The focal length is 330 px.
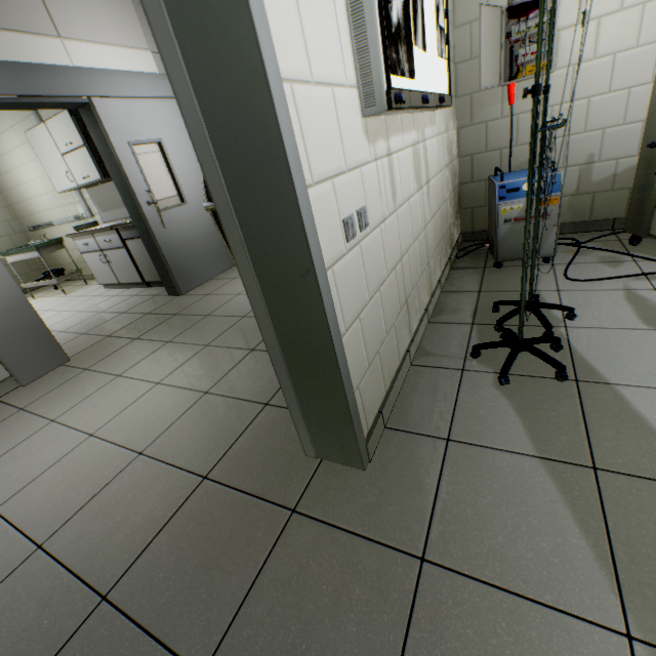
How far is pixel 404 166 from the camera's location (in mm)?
1724

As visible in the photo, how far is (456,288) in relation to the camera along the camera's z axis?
2664 mm

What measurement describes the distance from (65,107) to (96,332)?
2.24m

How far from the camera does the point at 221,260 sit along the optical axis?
4.69 meters

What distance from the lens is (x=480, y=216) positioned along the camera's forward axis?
343cm

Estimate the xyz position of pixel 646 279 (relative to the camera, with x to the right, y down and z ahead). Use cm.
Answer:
(211, -32, 217)

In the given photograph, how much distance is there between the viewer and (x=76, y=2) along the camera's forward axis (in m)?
3.11

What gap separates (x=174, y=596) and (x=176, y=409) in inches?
43.5

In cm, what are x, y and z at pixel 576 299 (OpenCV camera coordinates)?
(162, -18, 214)

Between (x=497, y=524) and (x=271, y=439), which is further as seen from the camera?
(x=271, y=439)

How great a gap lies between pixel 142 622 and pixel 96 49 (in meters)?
4.67

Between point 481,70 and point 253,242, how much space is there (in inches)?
105

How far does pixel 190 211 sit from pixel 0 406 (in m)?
2.77

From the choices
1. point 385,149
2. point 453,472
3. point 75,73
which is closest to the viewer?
point 453,472

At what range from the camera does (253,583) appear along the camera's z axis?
3.58 ft

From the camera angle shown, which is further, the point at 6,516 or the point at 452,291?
the point at 452,291

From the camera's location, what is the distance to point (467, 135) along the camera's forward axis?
10.3 feet

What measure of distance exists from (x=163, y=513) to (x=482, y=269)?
2859mm

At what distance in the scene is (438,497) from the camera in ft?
3.97

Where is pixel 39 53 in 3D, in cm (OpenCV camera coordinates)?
(-254, -242, 289)

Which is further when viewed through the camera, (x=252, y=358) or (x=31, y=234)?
(x=31, y=234)

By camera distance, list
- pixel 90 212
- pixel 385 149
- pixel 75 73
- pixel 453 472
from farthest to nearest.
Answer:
pixel 90 212
pixel 75 73
pixel 385 149
pixel 453 472

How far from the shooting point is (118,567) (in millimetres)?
1243
